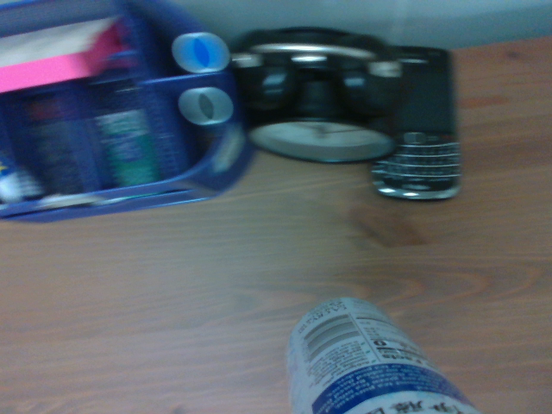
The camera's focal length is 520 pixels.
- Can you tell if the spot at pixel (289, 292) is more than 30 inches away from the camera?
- No.
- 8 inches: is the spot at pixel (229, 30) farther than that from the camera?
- Yes.
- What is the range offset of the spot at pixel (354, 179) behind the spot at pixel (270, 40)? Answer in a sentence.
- With the spot at pixel (270, 40) set to zero depth, the spot at pixel (354, 179) sits at 3.1 inches.
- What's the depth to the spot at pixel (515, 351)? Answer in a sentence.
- From the viewpoint of this photo, the spot at pixel (515, 351) is 15.5 inches away.
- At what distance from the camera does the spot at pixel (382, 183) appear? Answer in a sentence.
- The estimated depth of the spot at pixel (382, 183) from the camera is 16.0 inches.
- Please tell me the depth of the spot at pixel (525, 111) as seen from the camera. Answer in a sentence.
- The distance between the lens and the spot at pixel (525, 111) is 15.9 inches.
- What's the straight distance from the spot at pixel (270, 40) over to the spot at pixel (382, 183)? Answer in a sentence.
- From the spot at pixel (270, 40) to the spot at pixel (382, 183) it is 5.7 inches.
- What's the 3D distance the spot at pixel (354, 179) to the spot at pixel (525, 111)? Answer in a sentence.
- The distance from the spot at pixel (354, 179) to the spot at pixel (525, 111) is 5.5 inches.
